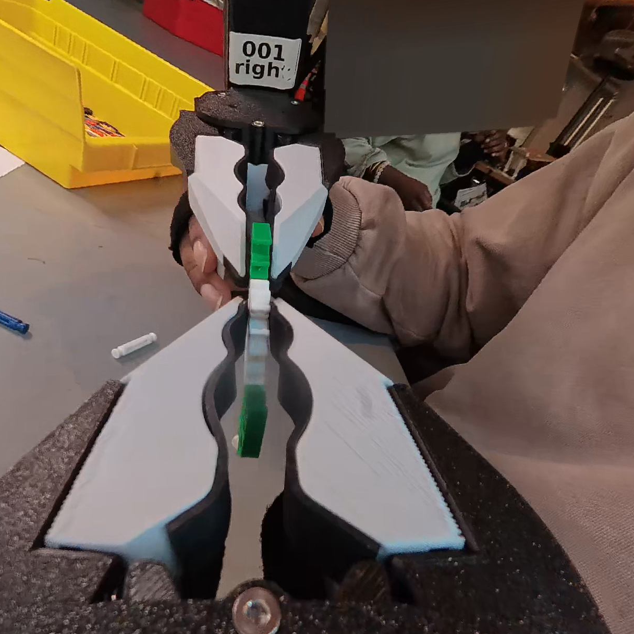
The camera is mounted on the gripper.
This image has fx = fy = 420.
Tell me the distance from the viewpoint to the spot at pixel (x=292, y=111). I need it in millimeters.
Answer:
Around 251 mm
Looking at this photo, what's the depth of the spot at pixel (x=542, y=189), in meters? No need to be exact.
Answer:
Around 0.38 m
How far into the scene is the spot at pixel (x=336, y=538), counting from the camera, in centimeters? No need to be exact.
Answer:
Around 7 cm
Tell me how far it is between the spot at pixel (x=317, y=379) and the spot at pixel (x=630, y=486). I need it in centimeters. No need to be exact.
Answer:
Around 19 cm
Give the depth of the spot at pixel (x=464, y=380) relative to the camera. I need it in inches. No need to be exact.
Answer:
Around 13 in
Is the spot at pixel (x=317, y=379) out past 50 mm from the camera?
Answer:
Yes
